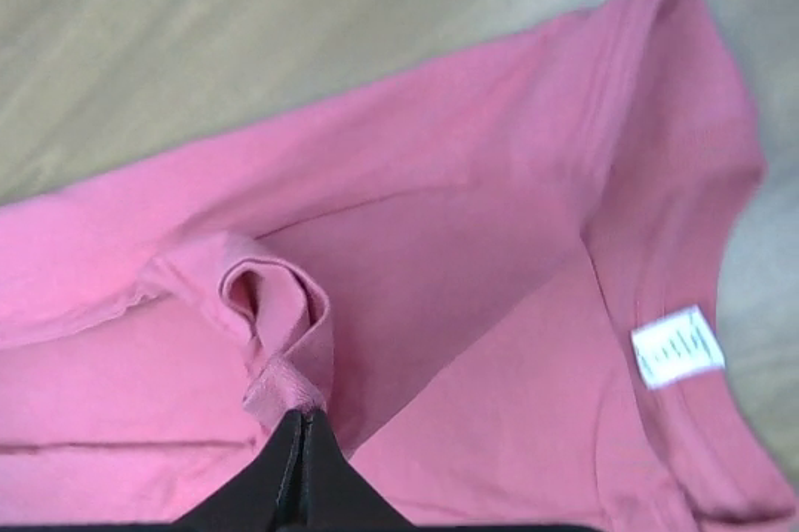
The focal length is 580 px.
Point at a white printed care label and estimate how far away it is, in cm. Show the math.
Position in the image: (675, 348)
Edges: (667, 317), (685, 377)
Size in pixels = sqrt((685 - 667)^2 + (377 - 317)^2) = 63 px
Physical size ≈ 2.8 cm
Depth = focal length * physical size / size in pixels = 580 * 2.8 / 63 = 25.8 cm
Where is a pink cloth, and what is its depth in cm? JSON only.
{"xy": [424, 254], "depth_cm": 27.8}
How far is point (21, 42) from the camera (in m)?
0.33
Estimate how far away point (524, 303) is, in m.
0.27
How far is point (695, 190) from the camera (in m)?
0.23
